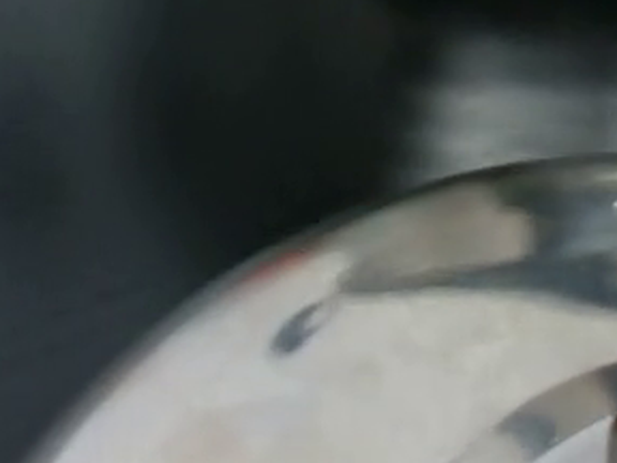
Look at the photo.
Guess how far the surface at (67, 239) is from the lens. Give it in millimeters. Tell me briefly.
I'd estimate 246 mm.
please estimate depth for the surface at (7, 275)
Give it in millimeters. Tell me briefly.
240 mm, roughly.
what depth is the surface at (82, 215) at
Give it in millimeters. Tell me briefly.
Depth: 250 mm.
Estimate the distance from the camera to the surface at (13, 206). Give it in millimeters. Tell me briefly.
I'd say 251 mm.
